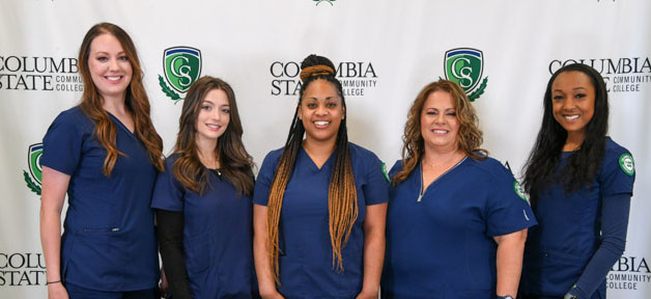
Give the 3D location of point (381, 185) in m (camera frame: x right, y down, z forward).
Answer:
(0.21, 0.13, 1.83)

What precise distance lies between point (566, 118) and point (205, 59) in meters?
1.70

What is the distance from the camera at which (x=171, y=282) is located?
1.70m

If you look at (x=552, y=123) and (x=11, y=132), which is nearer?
(x=552, y=123)

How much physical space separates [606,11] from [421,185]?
1.48 meters

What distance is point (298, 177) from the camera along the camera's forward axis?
180 cm

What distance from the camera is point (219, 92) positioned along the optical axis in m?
1.84

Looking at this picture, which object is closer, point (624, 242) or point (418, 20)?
point (624, 242)

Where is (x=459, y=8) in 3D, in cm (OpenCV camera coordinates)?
(68, -71, 252)

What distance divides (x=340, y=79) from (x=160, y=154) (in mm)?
1075

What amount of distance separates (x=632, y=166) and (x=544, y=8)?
1069 mm

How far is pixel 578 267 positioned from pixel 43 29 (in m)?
2.64

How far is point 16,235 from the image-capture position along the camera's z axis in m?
2.55

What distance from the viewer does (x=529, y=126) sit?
2557 millimetres

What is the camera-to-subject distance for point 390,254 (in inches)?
73.8

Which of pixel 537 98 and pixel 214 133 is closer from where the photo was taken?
pixel 214 133

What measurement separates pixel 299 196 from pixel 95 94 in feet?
2.62

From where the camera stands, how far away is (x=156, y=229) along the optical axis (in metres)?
1.84

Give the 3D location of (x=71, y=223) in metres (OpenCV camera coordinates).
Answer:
(-0.87, 0.25, 1.71)

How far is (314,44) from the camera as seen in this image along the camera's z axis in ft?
8.33

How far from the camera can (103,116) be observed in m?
1.70
